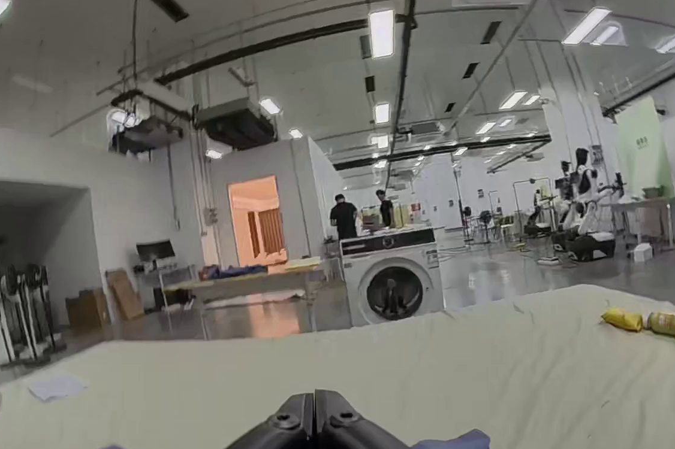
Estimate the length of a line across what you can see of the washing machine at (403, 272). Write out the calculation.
Real size ~ 58.5 cm
Edge pixels: (345, 282), (438, 267)
Size in the image = sqrt((438 - 345)**2 + (282 - 267)**2) = 94 px
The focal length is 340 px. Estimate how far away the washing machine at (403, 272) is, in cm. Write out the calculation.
Distance = focal length * real size / size in the image = 340 * 58.5 / 94 = 211.6 cm
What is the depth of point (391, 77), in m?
8.752
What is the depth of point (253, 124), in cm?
612.0
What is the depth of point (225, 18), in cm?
534.9
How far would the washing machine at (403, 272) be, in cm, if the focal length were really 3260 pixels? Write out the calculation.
Distance = focal length * real size / size in the image = 3260 * 58.5 / 94 = 2028.8 cm
